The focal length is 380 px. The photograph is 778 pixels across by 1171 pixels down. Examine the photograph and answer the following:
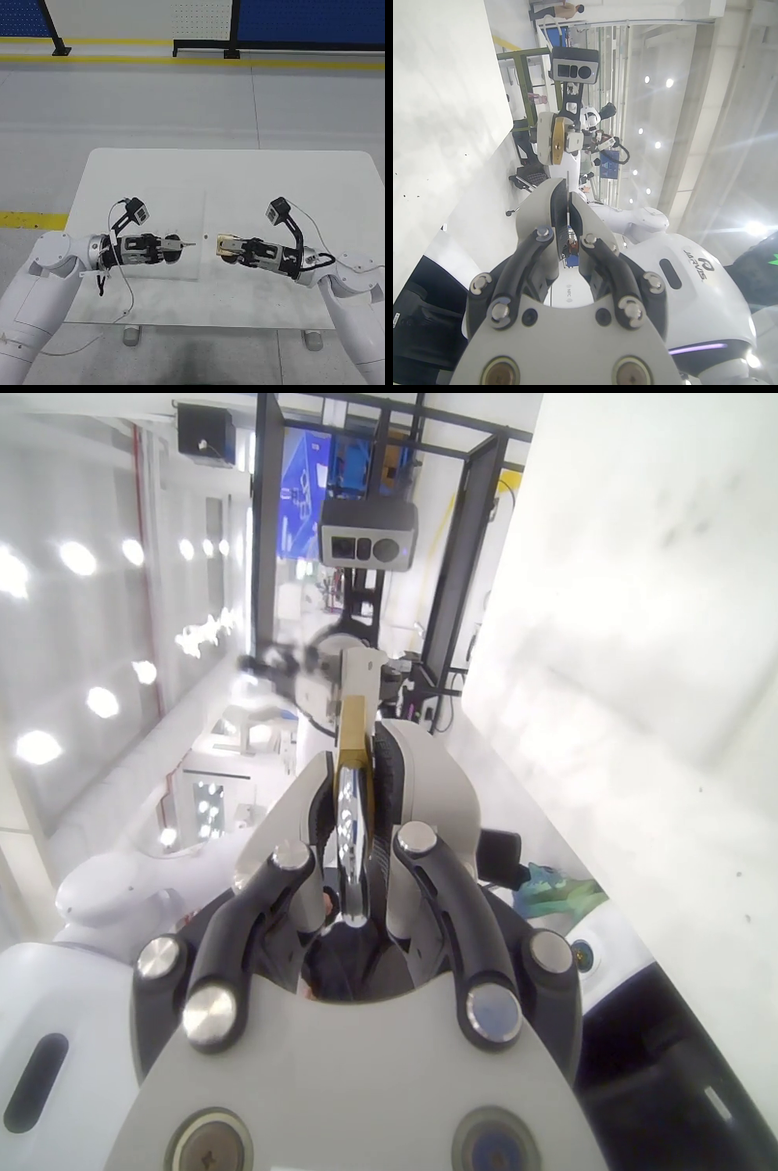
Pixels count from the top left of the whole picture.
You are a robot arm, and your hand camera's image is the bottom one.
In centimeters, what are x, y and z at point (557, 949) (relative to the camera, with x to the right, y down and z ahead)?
(3.3, 3.3, 7.6)

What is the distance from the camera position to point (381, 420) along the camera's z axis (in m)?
0.958

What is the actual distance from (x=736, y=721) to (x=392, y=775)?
8.15 inches

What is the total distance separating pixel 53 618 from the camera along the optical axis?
3540 millimetres

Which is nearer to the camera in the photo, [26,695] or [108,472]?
[26,695]

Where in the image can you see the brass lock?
[354,730]

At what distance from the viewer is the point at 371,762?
116mm

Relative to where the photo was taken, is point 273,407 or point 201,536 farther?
point 201,536

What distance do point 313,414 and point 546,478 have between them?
15.883 feet

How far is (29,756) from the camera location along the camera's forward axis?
3.555m

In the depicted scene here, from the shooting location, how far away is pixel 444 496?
309.5 cm

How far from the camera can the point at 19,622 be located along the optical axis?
10.504 feet

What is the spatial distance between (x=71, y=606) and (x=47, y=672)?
80.1cm

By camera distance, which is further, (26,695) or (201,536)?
(201,536)

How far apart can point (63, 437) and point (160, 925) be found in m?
5.433

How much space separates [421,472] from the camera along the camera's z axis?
350.0 cm

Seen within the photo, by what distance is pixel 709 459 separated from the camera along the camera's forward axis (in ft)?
0.685

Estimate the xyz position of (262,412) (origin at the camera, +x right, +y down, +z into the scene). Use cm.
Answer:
(-33.3, -97.9, 87.7)
